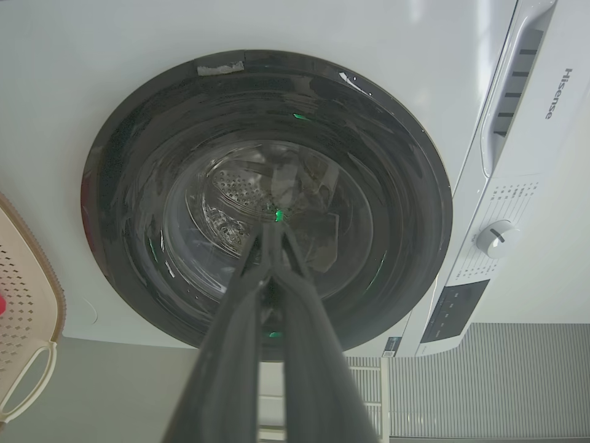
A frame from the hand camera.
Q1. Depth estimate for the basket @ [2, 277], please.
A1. The depth is 0.44 m.

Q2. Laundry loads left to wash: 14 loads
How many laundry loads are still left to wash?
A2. There are 14 loads left to wash.

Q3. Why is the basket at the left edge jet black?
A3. The basket isn't black; it is a pale beige-pink colour.

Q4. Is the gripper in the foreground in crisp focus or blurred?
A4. The gripper in the foreground is blurred.

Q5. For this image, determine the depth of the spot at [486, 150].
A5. Around 0.39 m.

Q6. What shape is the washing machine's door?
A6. The washing machine's door is round.

